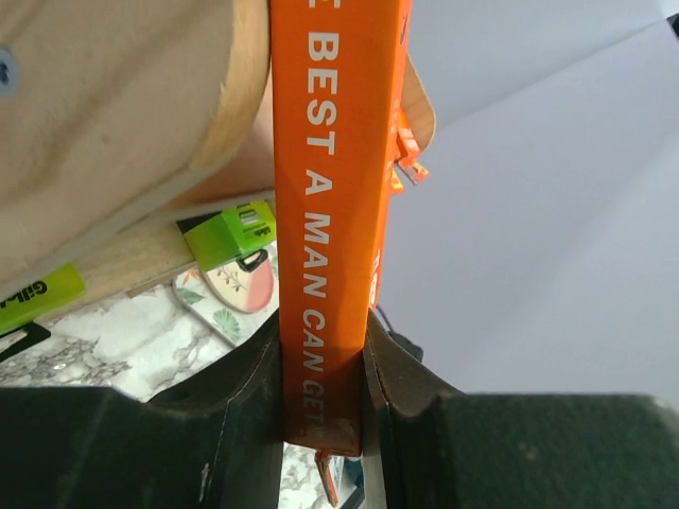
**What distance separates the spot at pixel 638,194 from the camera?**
833 millimeters.

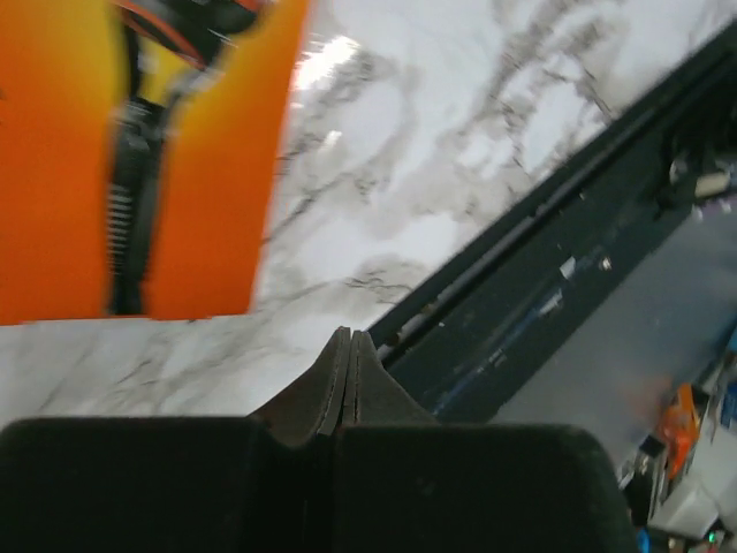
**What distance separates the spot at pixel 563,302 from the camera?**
345 millimeters.

